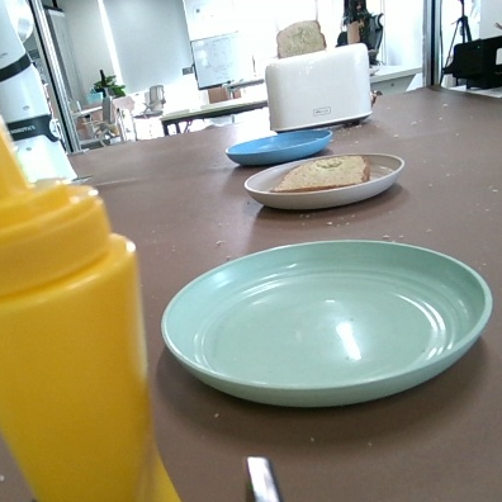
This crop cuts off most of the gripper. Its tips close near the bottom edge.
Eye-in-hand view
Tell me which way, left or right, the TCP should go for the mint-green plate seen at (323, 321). I'm going with right.
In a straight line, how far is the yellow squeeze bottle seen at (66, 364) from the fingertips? It's 10.2 cm.
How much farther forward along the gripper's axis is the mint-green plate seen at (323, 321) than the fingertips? Close to 16.8 cm.
